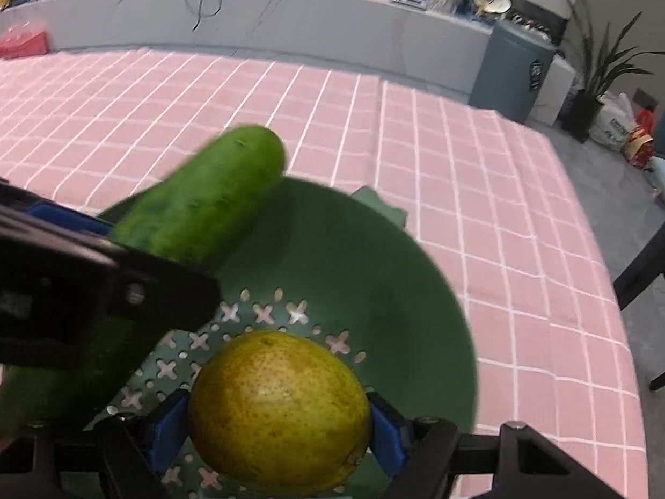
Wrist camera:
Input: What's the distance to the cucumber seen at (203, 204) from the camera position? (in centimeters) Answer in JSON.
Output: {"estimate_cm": 12.4}
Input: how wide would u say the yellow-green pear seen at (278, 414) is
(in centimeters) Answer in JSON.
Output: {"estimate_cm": 5.6}
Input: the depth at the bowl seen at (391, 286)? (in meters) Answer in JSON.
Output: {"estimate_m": 0.193}
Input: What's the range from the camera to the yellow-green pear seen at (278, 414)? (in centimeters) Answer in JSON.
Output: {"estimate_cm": 10.5}
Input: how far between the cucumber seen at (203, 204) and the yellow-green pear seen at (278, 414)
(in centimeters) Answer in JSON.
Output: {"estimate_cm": 6.8}
